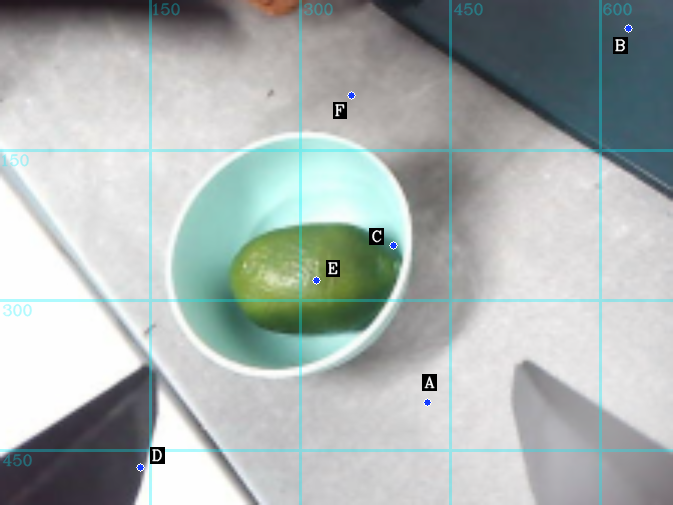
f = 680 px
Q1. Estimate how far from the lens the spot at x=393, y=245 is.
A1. The distance from the camera to the spot at x=393, y=245 is 33.7 cm.

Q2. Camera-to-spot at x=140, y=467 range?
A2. The distance between the lens and the spot at x=140, y=467 is 11.5 cm.

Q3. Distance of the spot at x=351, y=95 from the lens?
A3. Seen from the camera, the spot at x=351, y=95 lies at a depth of 40.2 cm.

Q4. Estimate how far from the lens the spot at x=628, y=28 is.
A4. The image puts the spot at x=628, y=28 at a depth of 36.3 cm.

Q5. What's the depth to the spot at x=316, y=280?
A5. The z-distance from the camera to the spot at x=316, y=280 is 30.9 cm.

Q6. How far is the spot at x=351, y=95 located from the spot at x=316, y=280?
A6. The spot at x=351, y=95 and the spot at x=316, y=280 sit about 14.3 cm from each other.

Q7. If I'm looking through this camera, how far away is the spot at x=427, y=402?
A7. The camera is separated from the spot at x=427, y=402 by 32.9 cm.

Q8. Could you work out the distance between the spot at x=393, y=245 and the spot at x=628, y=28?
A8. The straight-line distance between the spot at x=393, y=245 and the spot at x=628, y=28 is 17.5 cm.

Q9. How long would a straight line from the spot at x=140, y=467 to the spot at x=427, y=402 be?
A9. The 3D distance between the spot at x=140, y=467 and the spot at x=427, y=402 comes to 23.0 cm.

